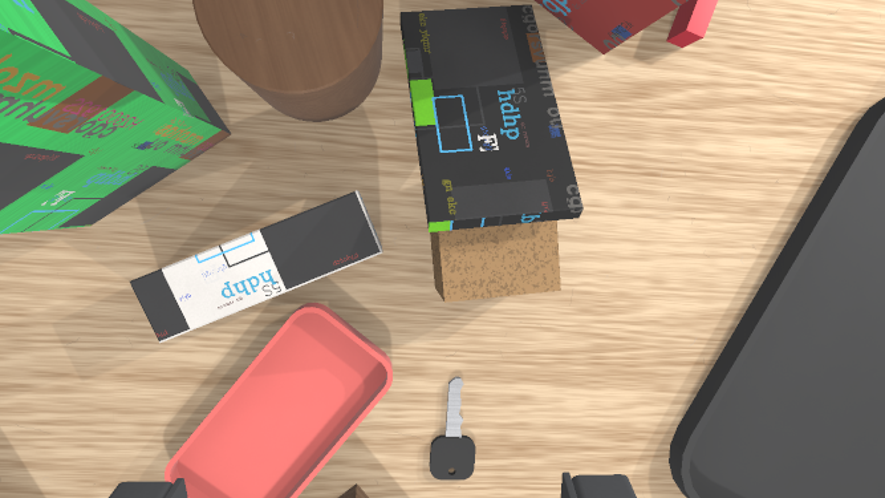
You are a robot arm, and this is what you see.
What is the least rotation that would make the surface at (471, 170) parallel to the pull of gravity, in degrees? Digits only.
58

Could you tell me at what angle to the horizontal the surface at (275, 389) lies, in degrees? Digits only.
0

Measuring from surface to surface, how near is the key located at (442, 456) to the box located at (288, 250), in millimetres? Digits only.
77

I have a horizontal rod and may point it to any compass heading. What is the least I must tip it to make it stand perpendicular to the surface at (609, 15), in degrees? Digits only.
0

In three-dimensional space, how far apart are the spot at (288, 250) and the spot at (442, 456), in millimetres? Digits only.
135

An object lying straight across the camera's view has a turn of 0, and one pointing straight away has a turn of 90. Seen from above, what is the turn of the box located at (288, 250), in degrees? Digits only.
22

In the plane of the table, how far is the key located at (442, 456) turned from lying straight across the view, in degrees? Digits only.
86

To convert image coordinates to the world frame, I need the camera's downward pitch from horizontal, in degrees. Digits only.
83

